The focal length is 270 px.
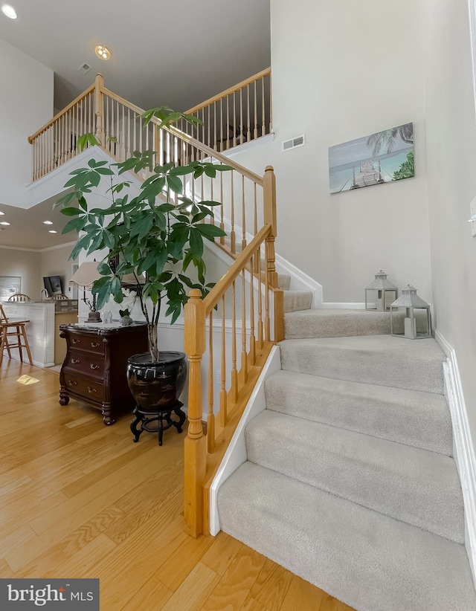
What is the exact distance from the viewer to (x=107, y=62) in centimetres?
475

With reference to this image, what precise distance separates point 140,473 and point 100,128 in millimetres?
3829

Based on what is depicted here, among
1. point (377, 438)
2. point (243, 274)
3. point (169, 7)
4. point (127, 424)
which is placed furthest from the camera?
point (169, 7)

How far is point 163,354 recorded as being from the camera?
94.0 inches

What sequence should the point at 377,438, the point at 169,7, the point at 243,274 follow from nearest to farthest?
the point at 377,438
the point at 243,274
the point at 169,7

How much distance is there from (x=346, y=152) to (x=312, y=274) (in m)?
1.24

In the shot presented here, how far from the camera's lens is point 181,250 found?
1816 millimetres

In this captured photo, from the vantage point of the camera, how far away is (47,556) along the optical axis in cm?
113

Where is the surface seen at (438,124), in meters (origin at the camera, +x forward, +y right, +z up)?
(1.64, 1.20, 1.09)

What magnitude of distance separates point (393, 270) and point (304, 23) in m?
2.94

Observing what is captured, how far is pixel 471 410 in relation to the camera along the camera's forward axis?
923 millimetres

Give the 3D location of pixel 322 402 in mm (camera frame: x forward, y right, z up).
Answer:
(1458, 449, -517)

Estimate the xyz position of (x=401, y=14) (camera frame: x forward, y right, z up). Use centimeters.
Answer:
(248, 148, 264)

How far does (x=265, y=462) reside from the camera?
4.58 feet

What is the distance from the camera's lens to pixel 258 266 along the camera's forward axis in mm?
1891

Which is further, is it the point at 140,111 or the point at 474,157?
the point at 140,111

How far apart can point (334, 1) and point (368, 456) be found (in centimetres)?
420

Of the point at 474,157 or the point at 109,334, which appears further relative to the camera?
the point at 109,334

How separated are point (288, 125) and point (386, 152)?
1.18 m

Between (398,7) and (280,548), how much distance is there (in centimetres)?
415

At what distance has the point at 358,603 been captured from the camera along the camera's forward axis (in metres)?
0.93

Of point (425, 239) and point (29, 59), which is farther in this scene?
point (29, 59)

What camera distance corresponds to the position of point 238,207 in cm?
345
